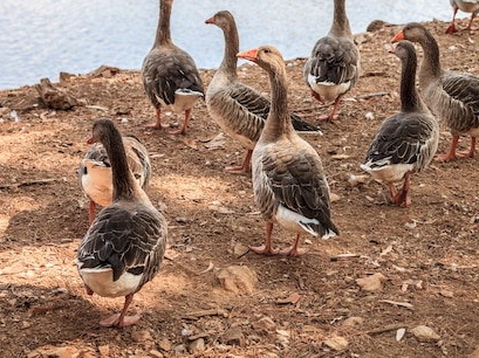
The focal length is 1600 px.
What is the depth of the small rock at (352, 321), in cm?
889.1
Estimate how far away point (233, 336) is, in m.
8.50
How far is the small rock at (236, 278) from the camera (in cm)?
964.8
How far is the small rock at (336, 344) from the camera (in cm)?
850.0
